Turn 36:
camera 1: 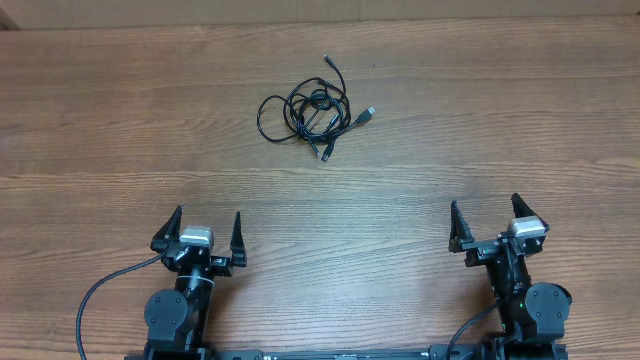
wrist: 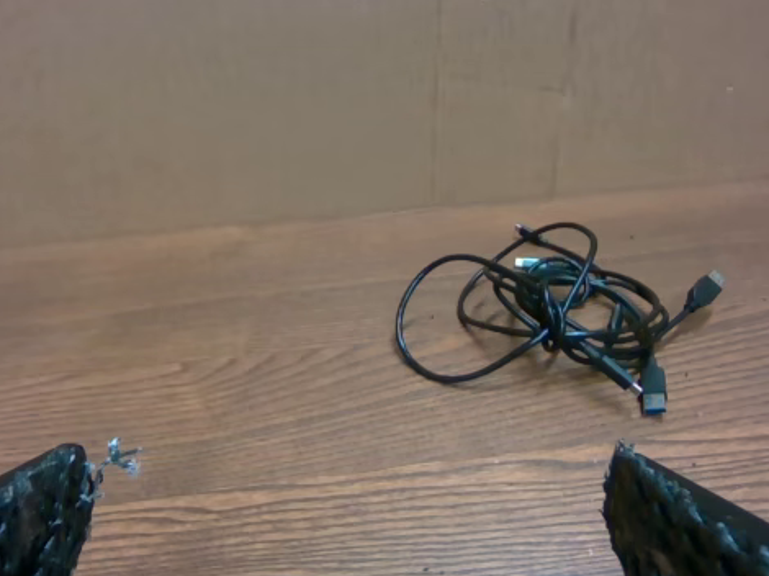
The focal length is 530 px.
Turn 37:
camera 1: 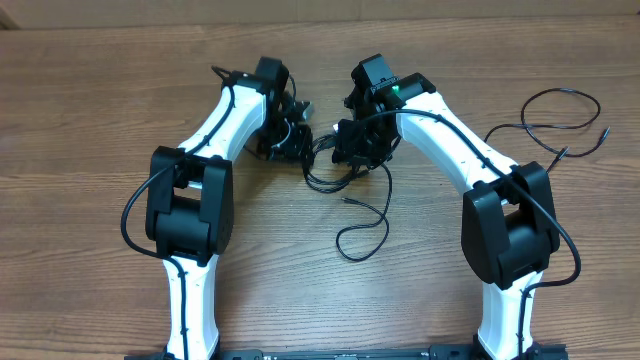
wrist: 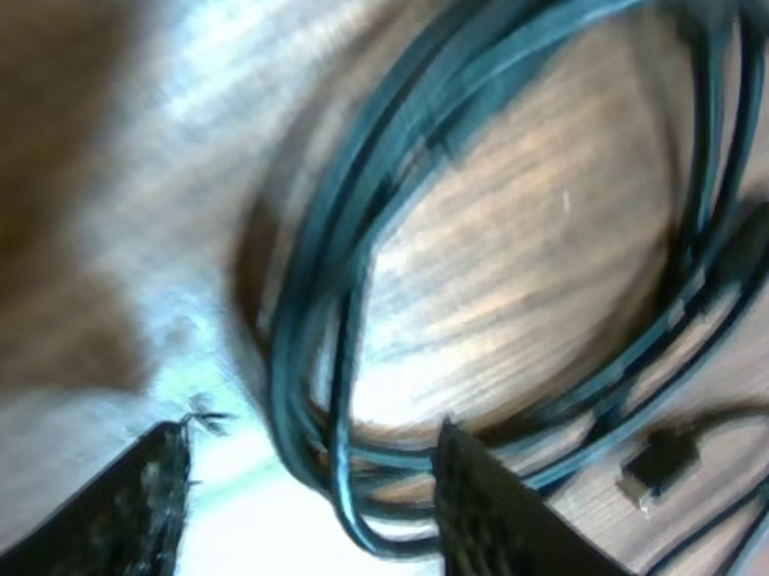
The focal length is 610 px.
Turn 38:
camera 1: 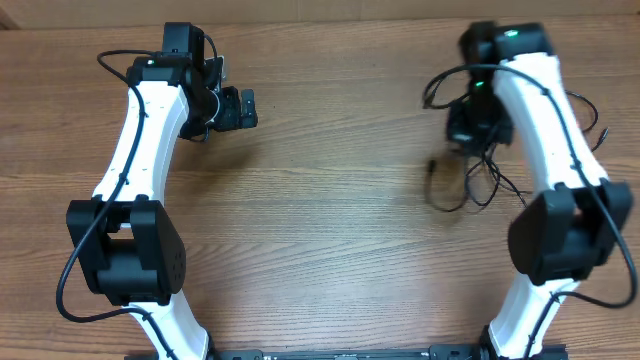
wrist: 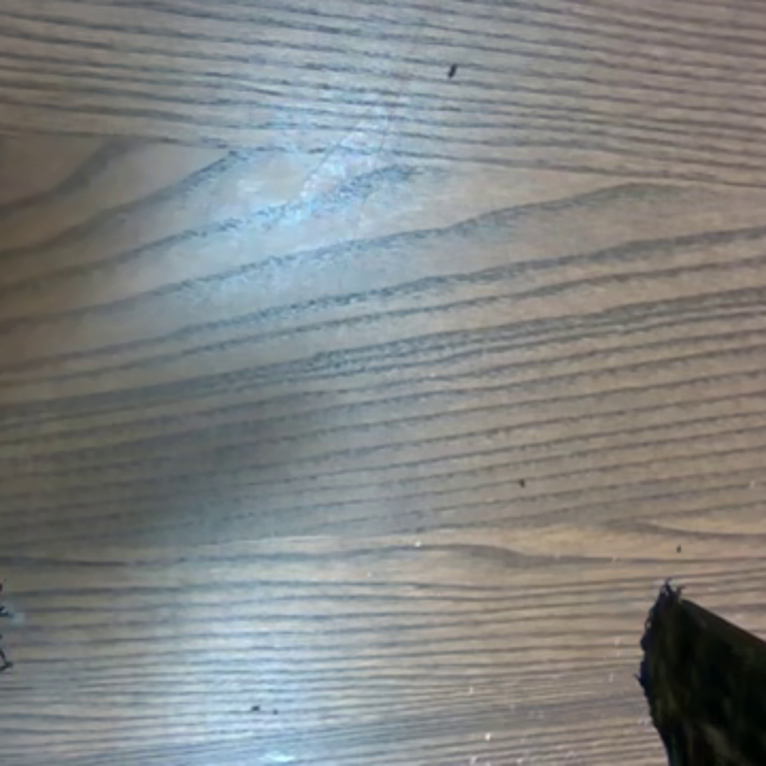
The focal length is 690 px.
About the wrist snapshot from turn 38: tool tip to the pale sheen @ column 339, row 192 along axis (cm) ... 14
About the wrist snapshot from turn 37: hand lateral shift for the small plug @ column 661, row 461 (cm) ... right 10
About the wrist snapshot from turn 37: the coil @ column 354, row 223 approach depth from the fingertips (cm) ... 2
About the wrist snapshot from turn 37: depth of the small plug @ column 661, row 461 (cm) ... 18
